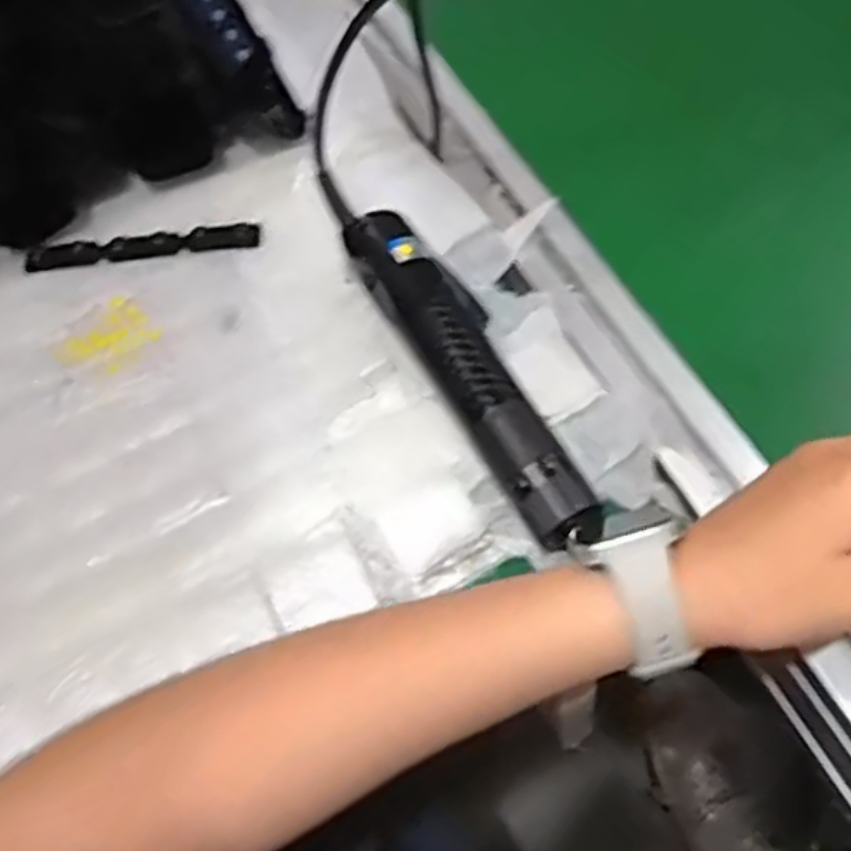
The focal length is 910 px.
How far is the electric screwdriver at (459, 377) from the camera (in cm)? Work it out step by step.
Edge pixels: (366, 213), (588, 543)
Physical size parallel to the image plane ≈ 19.1 cm
Apparent size = √((588 − 366)² + (543 − 213)²) = 398 px
Depth = focal length × physical size / apparent size = 910 × 19.1 / 398 = 43.7 cm
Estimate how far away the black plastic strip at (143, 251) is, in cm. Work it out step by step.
Edge pixels: (24, 259), (261, 233)
Physical size parallel to the image plane ≈ 13.1 cm
Apparent size = √((261 − 24)² + (259 − 233)²) = 238 px
Depth = focal length × physical size / apparent size = 910 × 13.1 / 238 = 50.1 cm
